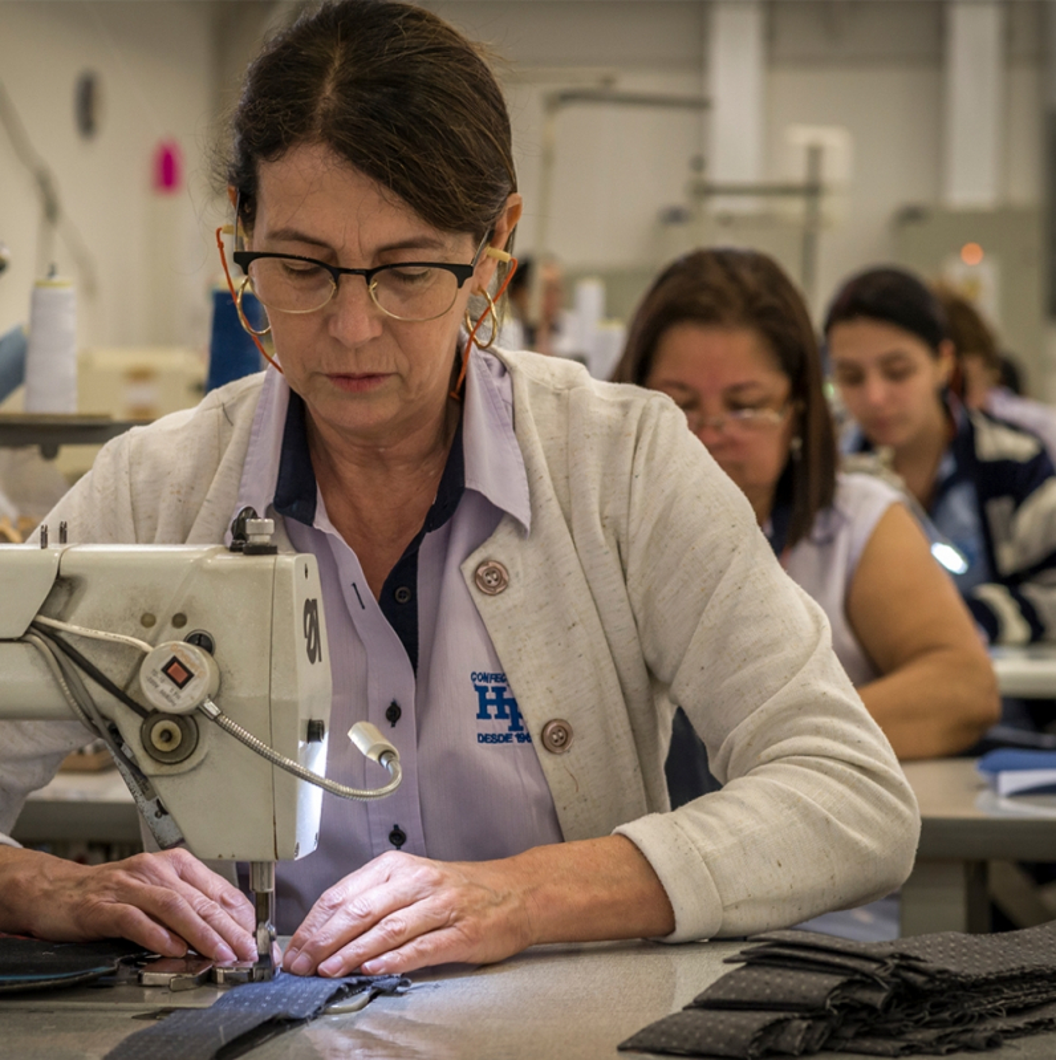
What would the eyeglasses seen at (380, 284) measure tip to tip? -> approx. 0.13 m
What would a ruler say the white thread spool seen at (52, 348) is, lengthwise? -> approx. 0.12 m
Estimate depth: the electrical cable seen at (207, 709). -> approx. 1.29 m
